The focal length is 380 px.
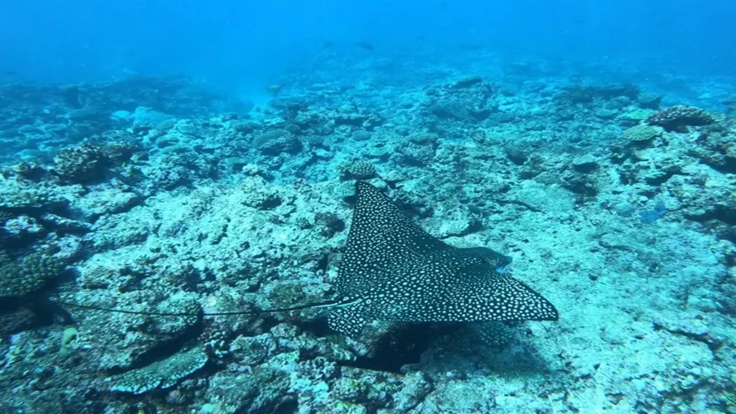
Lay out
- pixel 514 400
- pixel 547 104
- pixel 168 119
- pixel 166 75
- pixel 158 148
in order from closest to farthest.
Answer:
pixel 514 400, pixel 158 148, pixel 547 104, pixel 168 119, pixel 166 75

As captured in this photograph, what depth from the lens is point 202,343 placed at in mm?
4459

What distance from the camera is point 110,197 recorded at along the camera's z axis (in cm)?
749

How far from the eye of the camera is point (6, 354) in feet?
14.7

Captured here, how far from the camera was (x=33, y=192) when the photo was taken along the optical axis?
6.75 meters

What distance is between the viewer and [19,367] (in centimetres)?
433

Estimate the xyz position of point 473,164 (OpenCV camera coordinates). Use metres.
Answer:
(2.64, -1.09, 9.26)

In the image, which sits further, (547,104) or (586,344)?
(547,104)

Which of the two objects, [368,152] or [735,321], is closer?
[735,321]

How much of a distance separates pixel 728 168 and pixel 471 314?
20.6ft

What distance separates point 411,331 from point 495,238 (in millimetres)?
3103

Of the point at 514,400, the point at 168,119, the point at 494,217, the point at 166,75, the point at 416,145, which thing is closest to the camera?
the point at 514,400

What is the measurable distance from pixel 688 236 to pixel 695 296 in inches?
53.9

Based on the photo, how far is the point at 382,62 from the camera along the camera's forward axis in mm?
34132

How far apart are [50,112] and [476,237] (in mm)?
24391

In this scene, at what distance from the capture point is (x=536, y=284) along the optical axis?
5634 millimetres

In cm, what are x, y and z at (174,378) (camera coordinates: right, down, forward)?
(-199, 176, 403)

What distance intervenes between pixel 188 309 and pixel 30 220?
12.1 feet

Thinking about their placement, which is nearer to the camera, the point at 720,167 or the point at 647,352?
the point at 647,352

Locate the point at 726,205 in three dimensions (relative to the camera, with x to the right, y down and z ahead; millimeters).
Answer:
(5790, -26, 5905)

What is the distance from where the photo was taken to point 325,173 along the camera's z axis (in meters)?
11.7

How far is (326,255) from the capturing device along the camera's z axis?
226 inches

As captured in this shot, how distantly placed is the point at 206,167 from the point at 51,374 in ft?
23.3
